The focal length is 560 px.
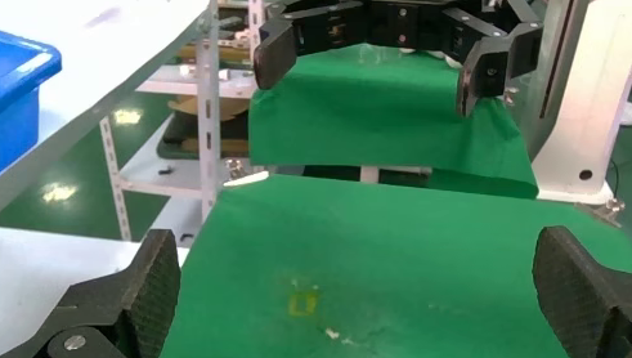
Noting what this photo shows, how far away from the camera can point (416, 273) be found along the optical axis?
709mm

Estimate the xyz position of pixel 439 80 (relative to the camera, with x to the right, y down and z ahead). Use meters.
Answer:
(0.287, -0.227, 1.311)

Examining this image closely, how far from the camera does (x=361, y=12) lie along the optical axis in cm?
32.7

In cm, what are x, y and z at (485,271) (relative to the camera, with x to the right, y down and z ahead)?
(22.0, 12.0, 71.8)

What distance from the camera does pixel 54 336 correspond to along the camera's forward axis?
106 millimetres

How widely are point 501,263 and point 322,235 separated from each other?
241 millimetres

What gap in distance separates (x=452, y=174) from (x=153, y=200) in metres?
1.311

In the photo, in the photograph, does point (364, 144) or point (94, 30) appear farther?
point (364, 144)

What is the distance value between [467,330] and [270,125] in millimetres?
857

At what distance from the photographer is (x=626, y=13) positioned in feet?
5.481

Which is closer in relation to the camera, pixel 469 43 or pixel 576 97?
pixel 469 43

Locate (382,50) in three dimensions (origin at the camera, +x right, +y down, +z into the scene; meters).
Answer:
(0.173, -0.328, 1.464)

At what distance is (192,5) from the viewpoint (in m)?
0.669

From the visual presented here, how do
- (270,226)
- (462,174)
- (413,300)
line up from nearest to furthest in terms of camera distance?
(413,300), (270,226), (462,174)

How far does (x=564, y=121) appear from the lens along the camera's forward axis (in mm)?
1865

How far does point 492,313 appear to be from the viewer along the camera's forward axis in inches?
25.65

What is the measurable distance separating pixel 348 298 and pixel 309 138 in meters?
0.767

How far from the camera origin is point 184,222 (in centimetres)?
198.1

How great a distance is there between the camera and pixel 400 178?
1.584 metres

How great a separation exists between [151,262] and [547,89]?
6.257ft

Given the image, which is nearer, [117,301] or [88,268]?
[117,301]

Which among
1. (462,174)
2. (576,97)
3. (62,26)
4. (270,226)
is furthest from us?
(576,97)

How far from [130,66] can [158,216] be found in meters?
1.621
